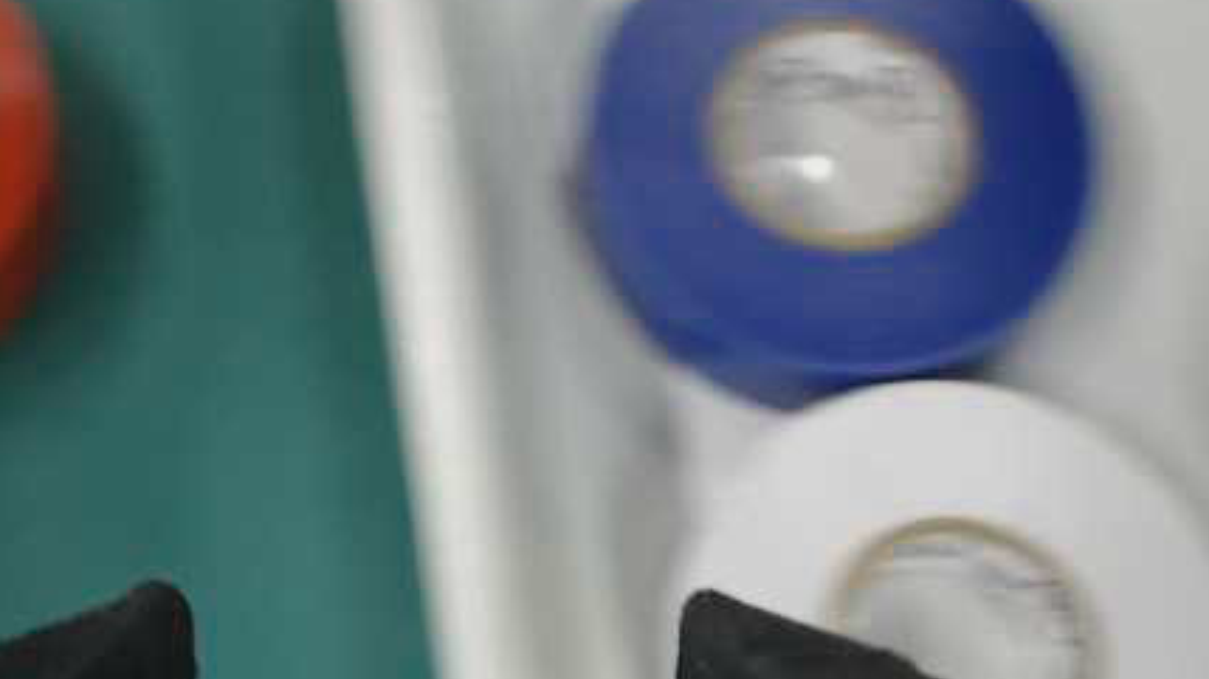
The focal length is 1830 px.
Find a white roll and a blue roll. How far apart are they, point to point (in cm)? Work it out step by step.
White roll: at (959, 528), depth ≈ 25.0 cm
Blue roll: at (804, 23), depth ≈ 27.0 cm
Gap across the image ≈ 7.7 cm
Depth gap = 27.0 − 25.0 = 2.0 cm
Straight-line distance = √(gap across the image² + depth gap²) = √(7.7² + 2.0²) = 8.0 cm
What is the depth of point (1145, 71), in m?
0.290
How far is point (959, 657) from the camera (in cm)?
26.0
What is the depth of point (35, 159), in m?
0.260
